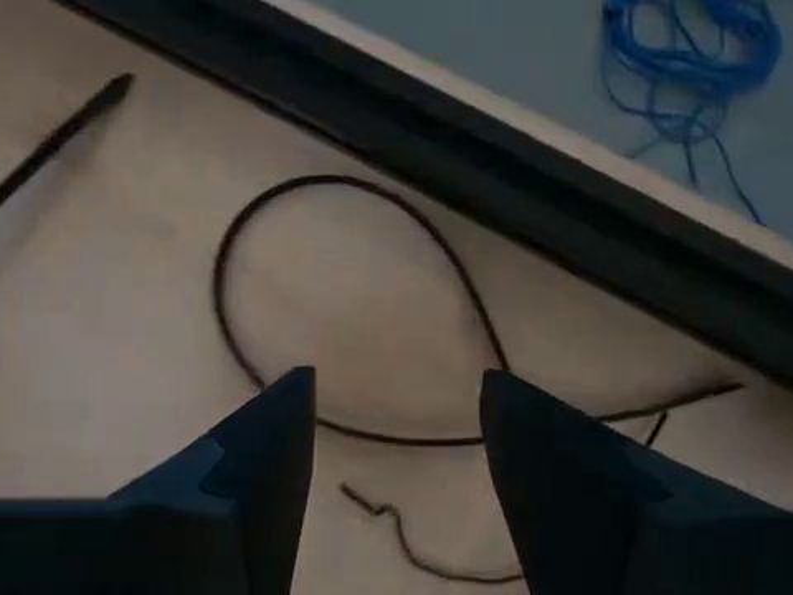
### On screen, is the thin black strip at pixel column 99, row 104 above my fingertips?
Yes

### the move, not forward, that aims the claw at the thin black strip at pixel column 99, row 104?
Left: 88 mm / up: 54 mm

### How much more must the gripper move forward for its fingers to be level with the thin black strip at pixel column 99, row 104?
~80 mm

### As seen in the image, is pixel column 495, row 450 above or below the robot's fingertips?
Below

